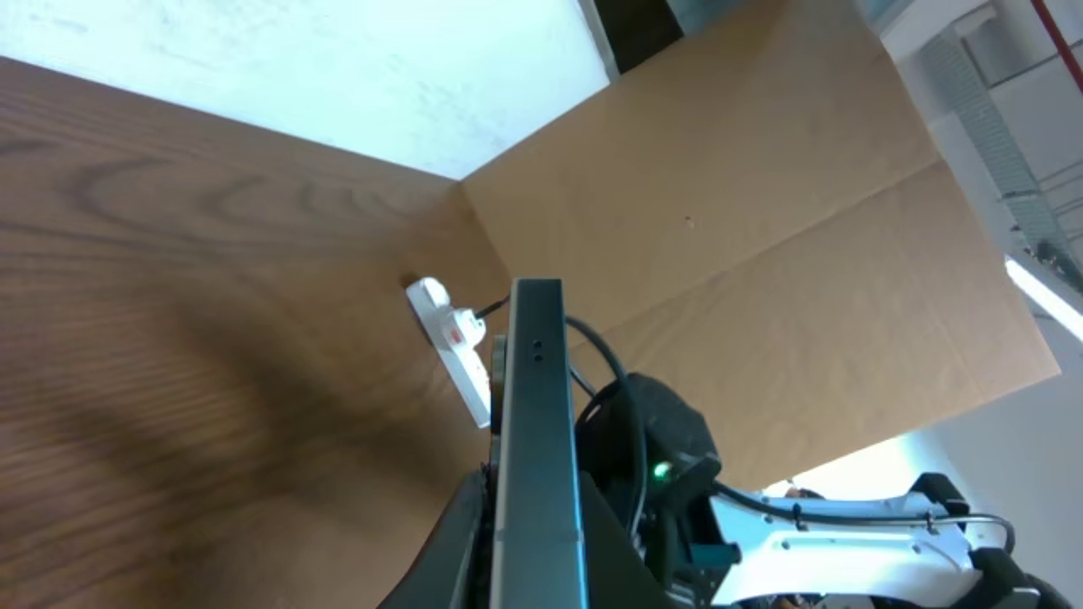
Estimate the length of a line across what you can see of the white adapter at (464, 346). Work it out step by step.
Physical size ≈ 6.0 cm
Edges: (442, 359), (482, 337)
Apparent size = sqrt((482 - 442)^2 + (359 - 337)^2) = 46 px
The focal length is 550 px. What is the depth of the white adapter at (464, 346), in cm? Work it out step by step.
Depth = focal length * physical size / apparent size = 550 * 6.0 / 46 = 71.7 cm
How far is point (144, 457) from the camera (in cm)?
32.4
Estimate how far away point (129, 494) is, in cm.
30.6
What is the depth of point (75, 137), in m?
0.387
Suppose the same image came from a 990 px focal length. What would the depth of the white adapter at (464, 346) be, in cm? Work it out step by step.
Depth = focal length * physical size / apparent size = 990 * 6.0 / 46 = 129.1 cm
